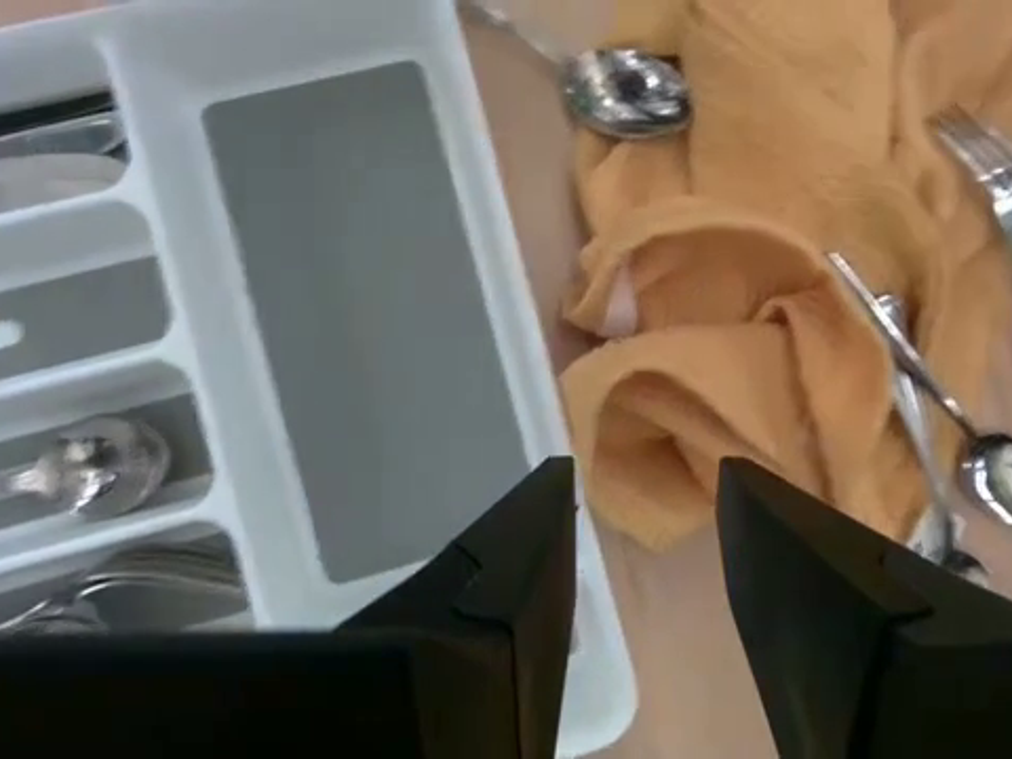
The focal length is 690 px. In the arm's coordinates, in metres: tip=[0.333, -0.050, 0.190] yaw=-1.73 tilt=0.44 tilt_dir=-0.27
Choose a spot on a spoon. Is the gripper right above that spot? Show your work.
Spoon: pixel (1008, 477)
Where the gripper would land: (586, 461)
Gap right in the image: about 0.194 m
Gap up in the image: about -0.009 m
Image right, in the arm's axes = (cos(yaw), sin(yaw)) = (cos(-1.73), sin(-1.73)) = (-0.159, -0.987)
Image up, in the arm's axes = (-sin(yaw), cos(yaw)) = (0.987, -0.159)
Move = gap right * image right + gap up * image up = 0.194 * (-0.159, -0.987) + (-0.009) * (0.987, -0.159) = (-0.040, -0.190) m
New position = tip + move = (0.333, -0.050) + (-0.040, -0.190) = (0.293, -0.240) m
Distance to move = sqrt((-0.040)^2 + (-0.190)^2) = 0.194 m
Lined up (within 0.02 m)? 0.194 >= 0.02, so no
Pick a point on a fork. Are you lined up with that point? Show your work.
Fork: pixel (989, 154)
Where the gripper would land: (586, 461)
Gap right in the image: about 0.179 m
Gap up in the image: about 0.132 m
Image right, in the arm's axes = (cos(yaw), sin(yaw)) = (cos(-1.73), sin(-1.73)) = (-0.159, -0.987)
Image up, in the arm's axes = (-sin(yaw), cos(yaw)) = (0.987, -0.159)
Move = gap right * image right + gap up * image up = 0.179 * (-0.159, -0.987) + 0.132 * (0.987, -0.159) = (0.102, -0.198) m
New position = tip + move = (0.333, -0.050) + (0.102, -0.198) = (0.435, -0.248) m
Distance to move = sqrt(0.102^2 + (-0.198)^2) = 0.223 m
Lined up (within 0.02 m)? 0.223 >= 0.02, so no
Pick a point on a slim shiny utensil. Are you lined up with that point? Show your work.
Slim shiny utensil: pixel (100, 471)
Where the gripper would land: (586, 461)
Gap right in the image: about -0.184 m
Gap up in the image: about -0.005 m
Image right, in the arm's axes = (cos(yaw), sin(yaw)) = (cos(-1.73), sin(-1.73)) = (-0.159, -0.987)
Image up, in the arm's axes = (-sin(yaw), cos(yaw)) = (0.987, -0.159)
Move = gap right * image right + gap up * image up = -0.184 * (-0.159, -0.987) + (-0.005) * (0.987, -0.159) = (0.024, 0.182) m
New position = tip + move = (0.333, -0.050) + (0.024, 0.182) = (0.357, 0.132) m
Distance to move = sqrt(0.024^2 + 0.182^2) = 0.184 m
Lined up (within 0.02 m)? 0.184 >= 0.02, so no
